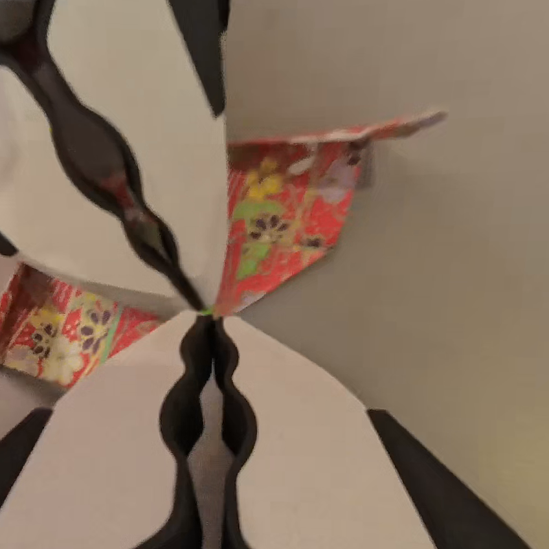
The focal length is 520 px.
what depth is the point at <337, 126> at Approx. 184 mm.
I'd like the distance from the camera to the point at <318, 120>. Approx. 186 mm.
Compare the point at <540, 436> with the point at <398, 243>: which one is closer to the camera? The point at <540, 436>.
